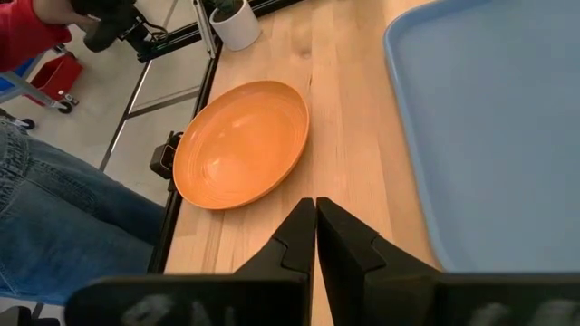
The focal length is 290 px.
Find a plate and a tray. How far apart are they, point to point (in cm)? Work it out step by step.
Plate: pixel (242, 143), depth ≈ 50.8 cm
Tray: pixel (484, 53), depth ≈ 40.7 cm
Difference across the image ≈ 37.6 cm
Depth difference = 50.8 − 40.7 = 10.1 cm
Distance = √(difference across the image² + depth difference²) = √(37.6² + 10.1²) = 38.9 cm
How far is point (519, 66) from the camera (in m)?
0.38
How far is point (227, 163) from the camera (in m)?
0.49
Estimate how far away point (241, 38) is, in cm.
66.6
